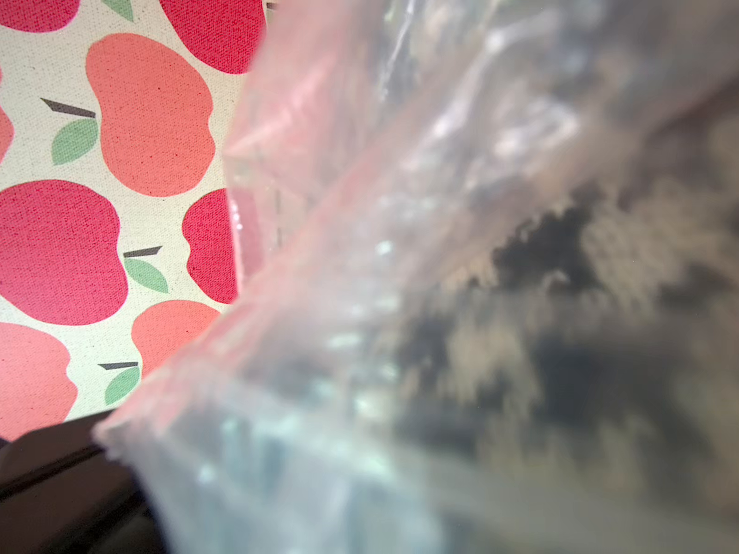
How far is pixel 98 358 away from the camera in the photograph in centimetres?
51.2

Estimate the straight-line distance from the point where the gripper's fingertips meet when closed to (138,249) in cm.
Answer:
53.0

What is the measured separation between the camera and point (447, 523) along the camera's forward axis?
0.063 metres

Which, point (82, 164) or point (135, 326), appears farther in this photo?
point (135, 326)

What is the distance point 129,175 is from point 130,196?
0.027 m

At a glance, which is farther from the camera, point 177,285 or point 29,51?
point 177,285

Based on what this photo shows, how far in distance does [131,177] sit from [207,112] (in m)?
0.134

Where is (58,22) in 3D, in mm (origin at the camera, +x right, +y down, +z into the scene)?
(-352, -272, 382)

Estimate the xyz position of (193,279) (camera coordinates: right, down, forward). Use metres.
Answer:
(-0.283, 0.002, 0.534)

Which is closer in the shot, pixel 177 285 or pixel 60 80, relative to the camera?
pixel 60 80

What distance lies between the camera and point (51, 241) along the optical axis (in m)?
0.446

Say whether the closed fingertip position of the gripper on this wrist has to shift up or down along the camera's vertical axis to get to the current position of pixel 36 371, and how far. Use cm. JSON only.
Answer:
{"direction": "down", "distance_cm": 7.4}

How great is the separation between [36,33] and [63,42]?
20mm

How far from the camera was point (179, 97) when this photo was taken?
451 mm

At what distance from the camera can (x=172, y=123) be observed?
0.457 m

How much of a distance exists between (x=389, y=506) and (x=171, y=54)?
0.552 metres

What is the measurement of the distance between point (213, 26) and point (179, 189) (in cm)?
21.7

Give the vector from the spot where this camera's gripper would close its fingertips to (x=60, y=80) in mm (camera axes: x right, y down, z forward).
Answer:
(-373, -266, 302)

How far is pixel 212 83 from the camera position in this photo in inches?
18.23

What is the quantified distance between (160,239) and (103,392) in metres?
0.246

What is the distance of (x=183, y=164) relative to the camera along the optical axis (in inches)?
18.83

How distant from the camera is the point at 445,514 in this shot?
0.064 metres

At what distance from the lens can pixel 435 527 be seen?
0.203 ft

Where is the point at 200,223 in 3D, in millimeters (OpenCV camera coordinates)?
(-262, -80, 511)
